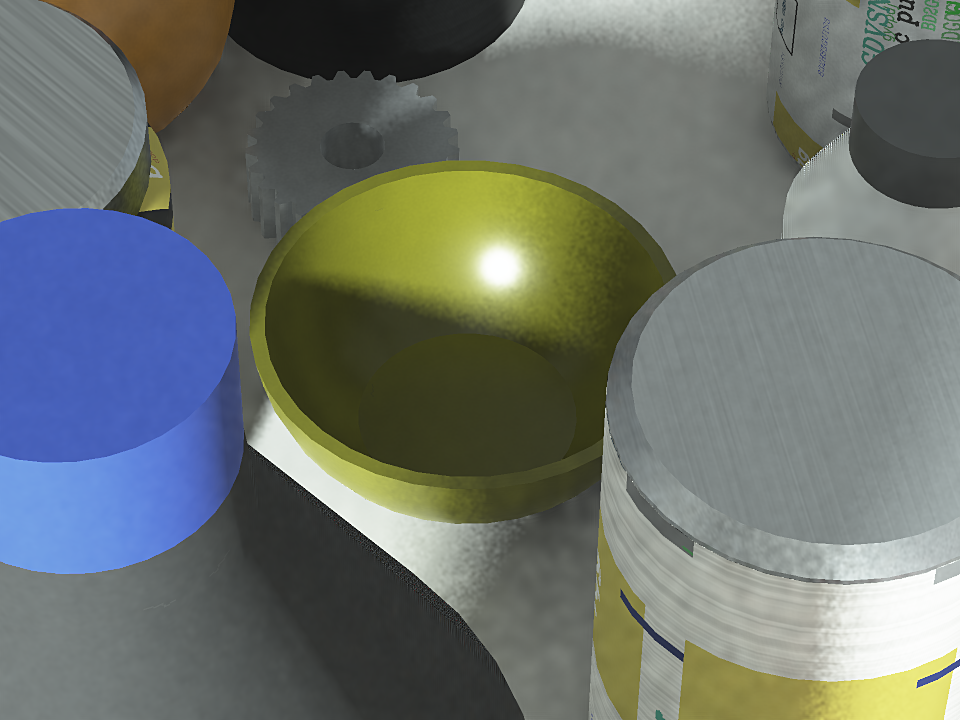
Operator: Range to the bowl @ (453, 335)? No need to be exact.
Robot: 711 millimeters.
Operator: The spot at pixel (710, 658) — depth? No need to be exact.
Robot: 569 millimeters.
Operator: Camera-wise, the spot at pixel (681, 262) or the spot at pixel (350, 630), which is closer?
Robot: The spot at pixel (350, 630).
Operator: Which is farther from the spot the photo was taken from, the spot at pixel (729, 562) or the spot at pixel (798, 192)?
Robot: The spot at pixel (798, 192).
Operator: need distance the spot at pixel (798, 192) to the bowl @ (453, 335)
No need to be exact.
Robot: 102 millimeters.
